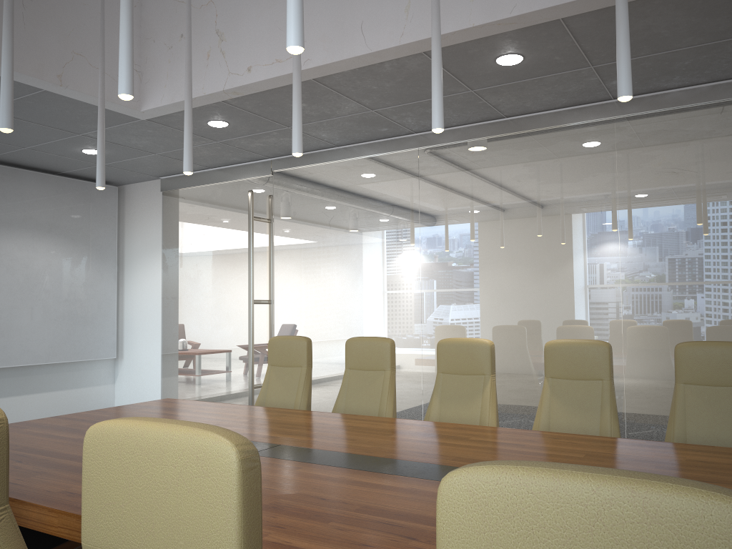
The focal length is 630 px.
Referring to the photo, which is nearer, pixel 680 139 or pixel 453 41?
pixel 453 41

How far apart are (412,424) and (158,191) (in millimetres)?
6304

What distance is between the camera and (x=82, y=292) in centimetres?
864

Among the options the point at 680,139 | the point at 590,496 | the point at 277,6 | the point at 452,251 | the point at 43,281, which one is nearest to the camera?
the point at 590,496

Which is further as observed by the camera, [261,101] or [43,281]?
[43,281]

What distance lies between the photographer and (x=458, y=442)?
3420mm

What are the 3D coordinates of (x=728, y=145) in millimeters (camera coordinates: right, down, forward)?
(3037, -1082, 5318)

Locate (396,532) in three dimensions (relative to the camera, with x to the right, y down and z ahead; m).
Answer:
(0.10, 0.84, 2.05)

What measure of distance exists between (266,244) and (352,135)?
73.2 inches

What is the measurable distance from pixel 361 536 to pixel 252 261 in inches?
234

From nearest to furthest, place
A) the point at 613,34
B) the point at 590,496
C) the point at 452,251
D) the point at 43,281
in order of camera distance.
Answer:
the point at 590,496, the point at 613,34, the point at 452,251, the point at 43,281

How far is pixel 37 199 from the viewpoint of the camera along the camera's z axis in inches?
321

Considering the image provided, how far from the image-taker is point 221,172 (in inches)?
326

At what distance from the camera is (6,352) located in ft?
25.4

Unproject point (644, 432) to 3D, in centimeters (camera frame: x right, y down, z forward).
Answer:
(244, 139, 556)

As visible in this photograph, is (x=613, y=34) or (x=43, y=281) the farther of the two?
(x=43, y=281)

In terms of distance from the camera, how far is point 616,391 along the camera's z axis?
569 cm

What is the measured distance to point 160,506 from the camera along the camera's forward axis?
1.18 metres

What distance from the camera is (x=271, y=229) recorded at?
7.82m

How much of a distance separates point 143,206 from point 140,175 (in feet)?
1.84

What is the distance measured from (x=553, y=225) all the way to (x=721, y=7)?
2.42 metres

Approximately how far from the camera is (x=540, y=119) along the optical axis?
6.12 metres

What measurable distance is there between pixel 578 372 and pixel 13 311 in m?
6.82
